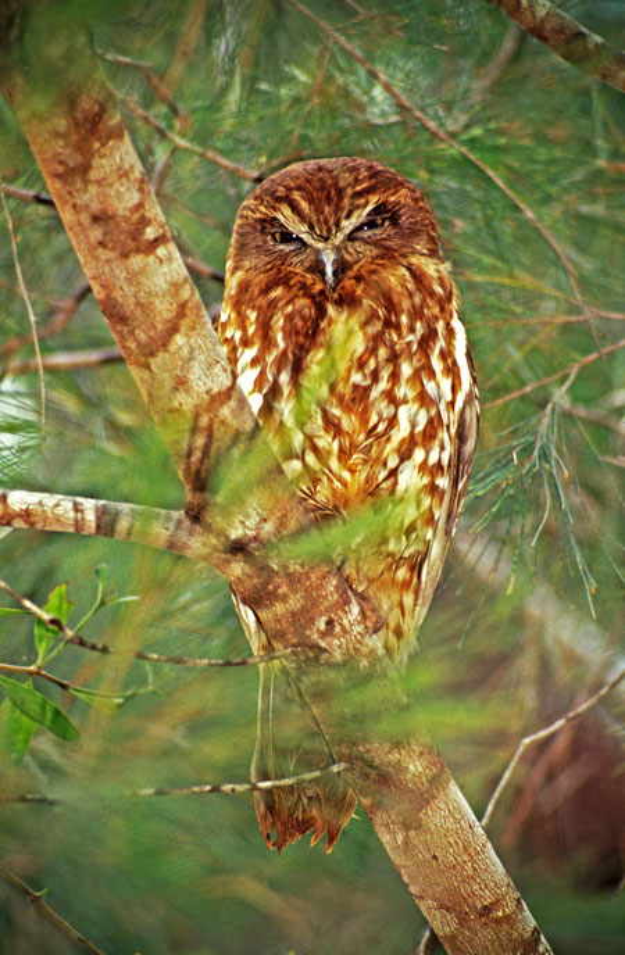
the owl major axis length	280 mm.
the owl - width	90 mm.
the owl range from camera	563 mm.
